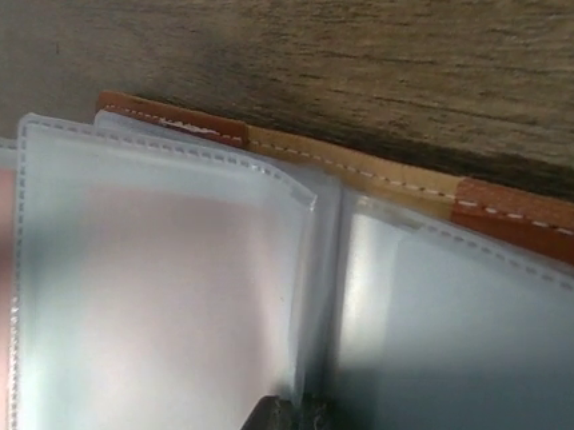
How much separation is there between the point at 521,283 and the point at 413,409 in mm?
26

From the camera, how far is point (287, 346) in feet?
0.281

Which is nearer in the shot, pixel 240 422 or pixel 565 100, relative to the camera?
pixel 565 100

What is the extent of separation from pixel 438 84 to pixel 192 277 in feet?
0.178

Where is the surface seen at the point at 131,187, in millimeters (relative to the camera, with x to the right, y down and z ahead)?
(-30, -5, 102)

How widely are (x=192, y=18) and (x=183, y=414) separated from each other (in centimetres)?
8.3

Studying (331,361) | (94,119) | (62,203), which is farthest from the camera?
(94,119)

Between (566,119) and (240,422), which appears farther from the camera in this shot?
(240,422)

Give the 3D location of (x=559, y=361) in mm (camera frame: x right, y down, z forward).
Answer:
(32, 17, 61)

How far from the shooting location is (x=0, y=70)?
19.6 cm

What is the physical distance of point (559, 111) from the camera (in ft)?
0.210

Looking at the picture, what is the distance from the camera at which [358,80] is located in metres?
0.084

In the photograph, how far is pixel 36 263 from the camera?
11.3cm

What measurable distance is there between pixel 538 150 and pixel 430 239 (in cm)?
1.8

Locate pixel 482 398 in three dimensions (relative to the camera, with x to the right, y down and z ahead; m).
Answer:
(0.026, 0.024, 0.068)

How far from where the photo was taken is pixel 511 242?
64 mm

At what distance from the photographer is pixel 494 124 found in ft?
0.229

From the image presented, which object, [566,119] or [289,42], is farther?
[289,42]

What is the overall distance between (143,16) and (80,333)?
0.075 meters

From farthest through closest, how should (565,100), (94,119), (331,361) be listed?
(94,119) > (331,361) > (565,100)

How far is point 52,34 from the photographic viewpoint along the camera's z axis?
16.1 centimetres

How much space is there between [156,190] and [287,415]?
0.047m

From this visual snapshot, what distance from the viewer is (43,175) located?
10.7cm
